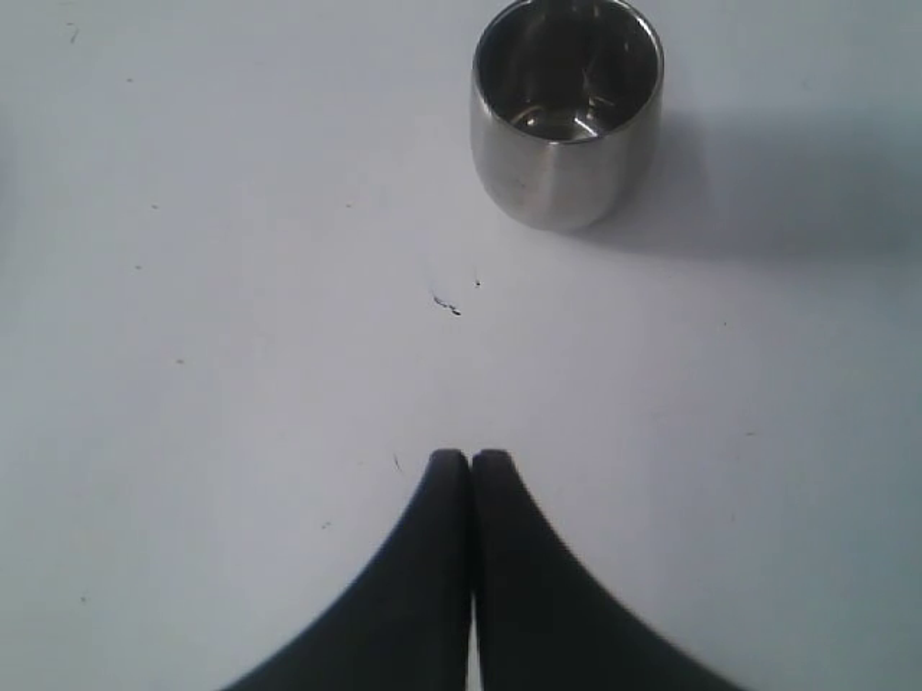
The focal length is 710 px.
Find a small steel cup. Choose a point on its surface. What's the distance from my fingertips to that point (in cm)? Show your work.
Where the fingertips would meet: pixel (468, 502), depth ~ 12.0 cm
Small steel cup: pixel (568, 71), depth ~ 29.8 cm
Forward = object depth - fingertip depth = 29.8 - 12.0 = 17.8 cm
Right of the fingertips ~ 4.4 cm
Down from the fingertips ~ -13.3 cm
Total distance = sqrt(forward**2 + right**2 + down**2) = sqrt(17.8**2 + 4.4**2 + (-13.3)**2) = 22.7 cm
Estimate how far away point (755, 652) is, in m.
0.247
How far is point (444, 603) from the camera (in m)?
0.074
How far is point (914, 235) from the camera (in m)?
0.302
